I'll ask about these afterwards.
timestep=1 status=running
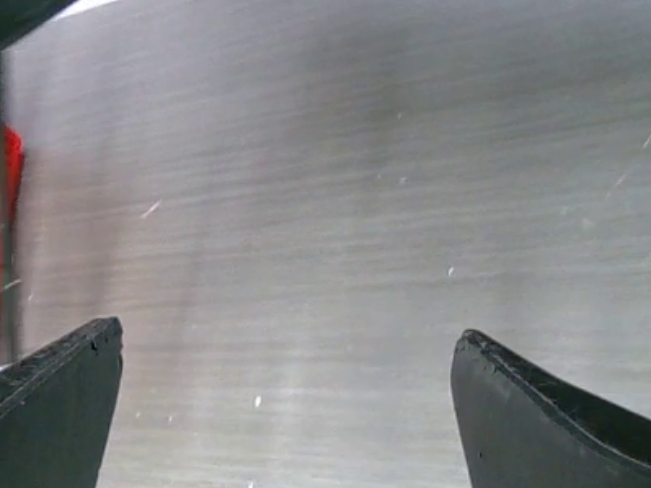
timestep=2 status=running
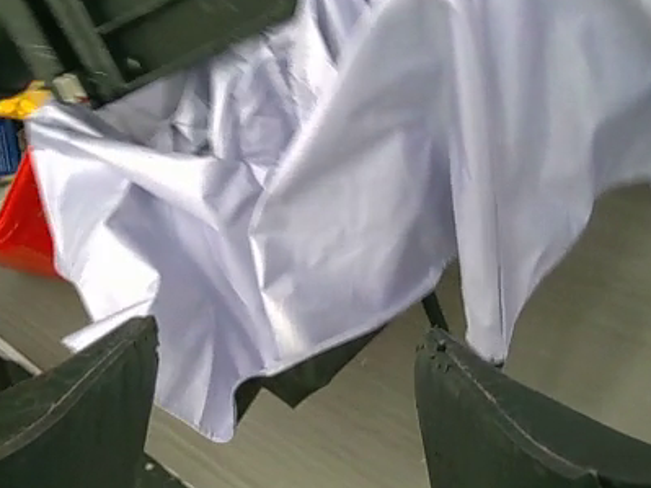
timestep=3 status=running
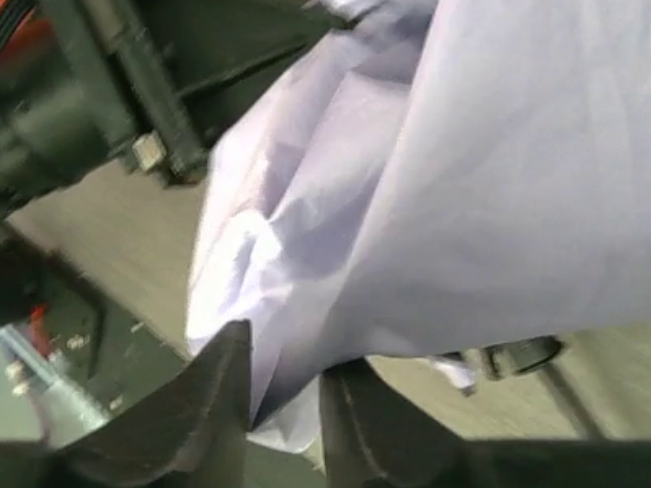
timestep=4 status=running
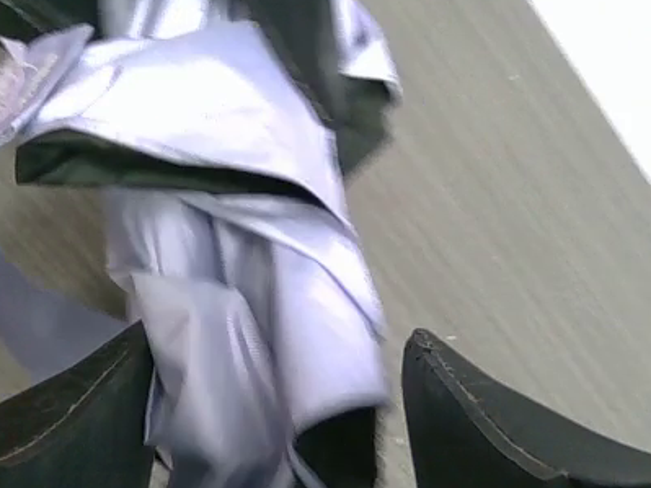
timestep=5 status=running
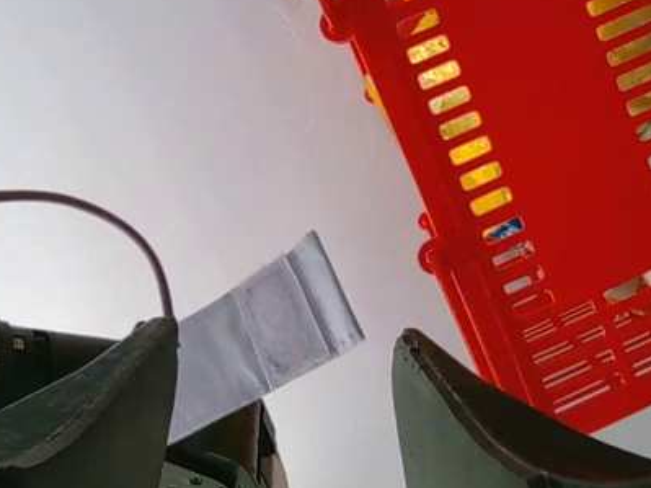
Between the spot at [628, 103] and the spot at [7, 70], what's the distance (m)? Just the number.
0.642
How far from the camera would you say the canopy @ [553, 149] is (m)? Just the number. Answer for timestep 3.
0.129
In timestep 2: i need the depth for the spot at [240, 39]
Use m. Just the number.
0.233
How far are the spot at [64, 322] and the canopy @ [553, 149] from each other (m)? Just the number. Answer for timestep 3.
0.419
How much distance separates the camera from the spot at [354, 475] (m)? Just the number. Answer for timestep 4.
0.124
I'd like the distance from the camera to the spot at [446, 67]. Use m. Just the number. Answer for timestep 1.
0.539
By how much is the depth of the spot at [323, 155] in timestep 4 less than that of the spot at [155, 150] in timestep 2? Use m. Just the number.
0.101
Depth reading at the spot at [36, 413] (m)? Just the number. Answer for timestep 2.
0.088
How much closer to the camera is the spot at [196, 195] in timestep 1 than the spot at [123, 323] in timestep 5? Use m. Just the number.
0.166
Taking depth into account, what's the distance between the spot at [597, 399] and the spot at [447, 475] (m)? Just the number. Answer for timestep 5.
0.321
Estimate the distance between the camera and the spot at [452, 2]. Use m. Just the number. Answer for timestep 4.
0.414
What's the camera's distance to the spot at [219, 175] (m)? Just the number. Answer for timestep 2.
0.229
